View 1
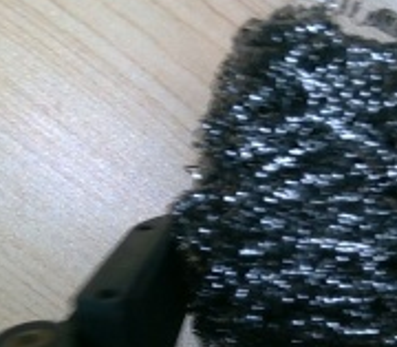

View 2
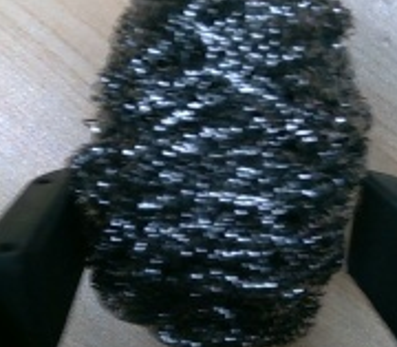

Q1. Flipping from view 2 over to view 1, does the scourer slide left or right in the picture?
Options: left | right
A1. right

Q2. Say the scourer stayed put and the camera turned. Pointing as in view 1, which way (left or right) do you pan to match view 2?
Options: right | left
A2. right

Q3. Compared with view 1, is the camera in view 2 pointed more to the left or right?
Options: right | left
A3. right

